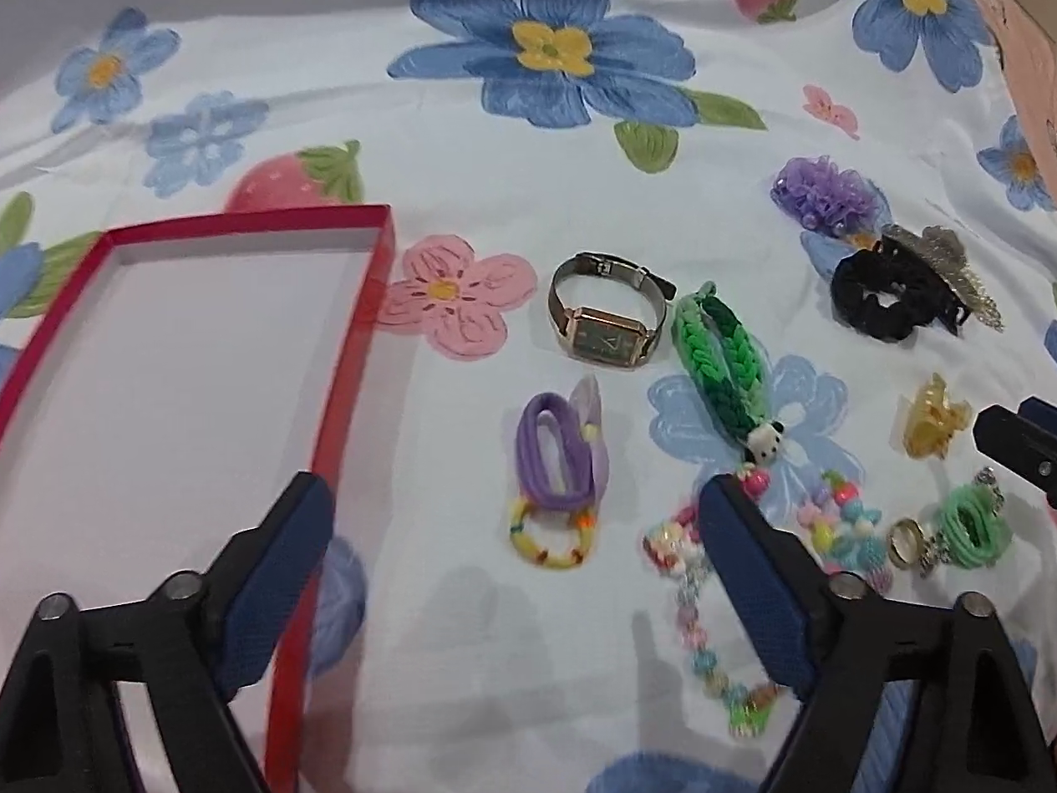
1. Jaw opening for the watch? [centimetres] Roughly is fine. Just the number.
6
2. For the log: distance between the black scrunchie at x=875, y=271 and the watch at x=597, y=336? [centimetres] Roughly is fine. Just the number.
19
